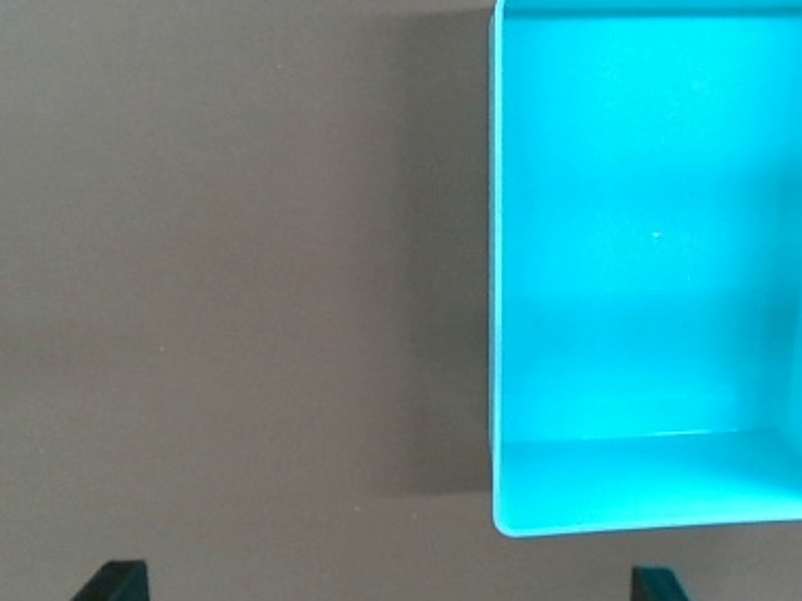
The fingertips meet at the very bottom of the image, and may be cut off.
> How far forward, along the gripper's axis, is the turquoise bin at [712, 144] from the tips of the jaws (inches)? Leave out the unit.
15
